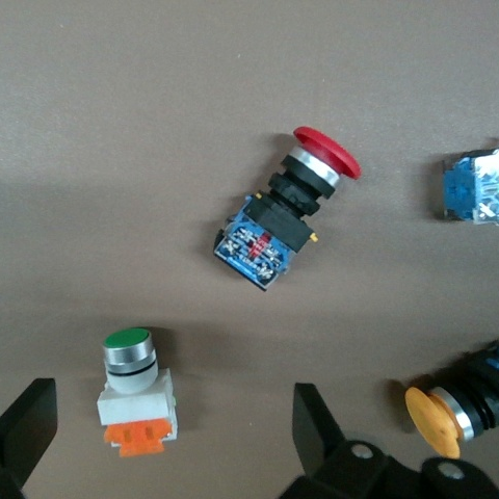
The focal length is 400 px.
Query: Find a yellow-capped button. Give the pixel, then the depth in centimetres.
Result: [478, 400], 21 cm
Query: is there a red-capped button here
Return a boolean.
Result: True
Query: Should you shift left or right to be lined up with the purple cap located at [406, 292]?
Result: This photo doesn't show any purple cap.
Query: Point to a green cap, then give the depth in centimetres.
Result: [127, 338], 22 cm
